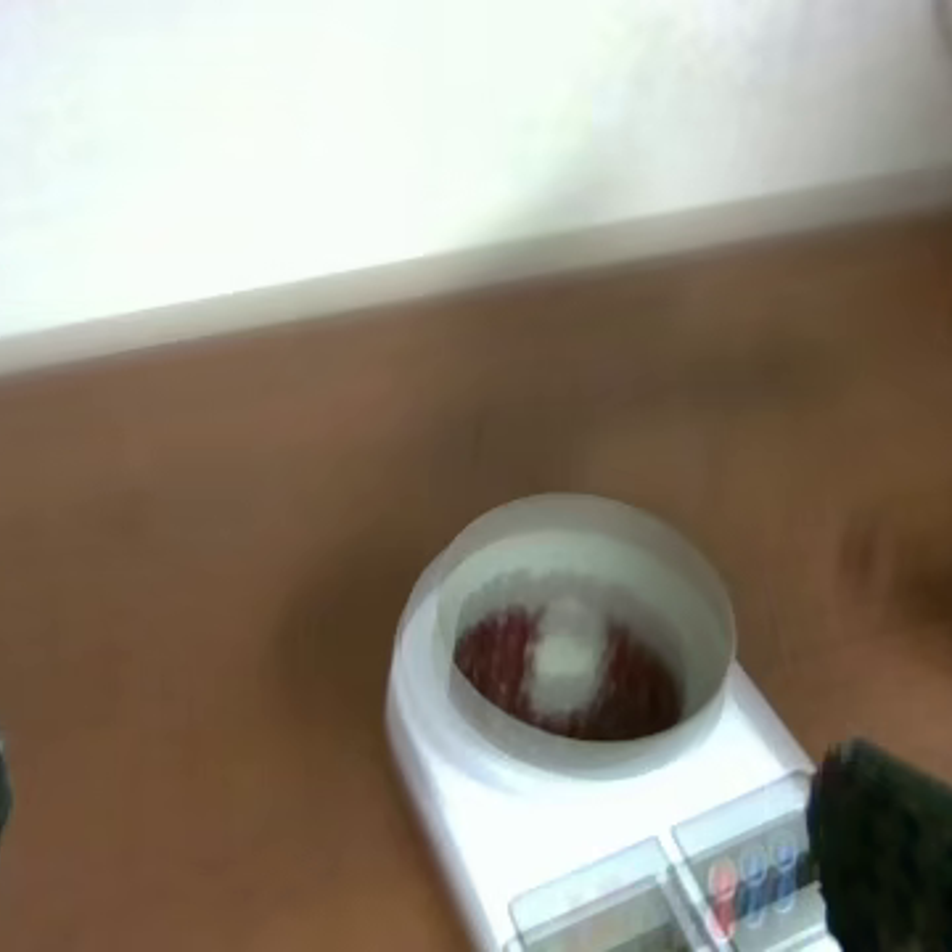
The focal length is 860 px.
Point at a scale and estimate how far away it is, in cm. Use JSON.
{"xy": [620, 844], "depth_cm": 33.9}
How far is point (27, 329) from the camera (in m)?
0.58
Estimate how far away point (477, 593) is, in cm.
37.5
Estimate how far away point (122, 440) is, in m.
0.54
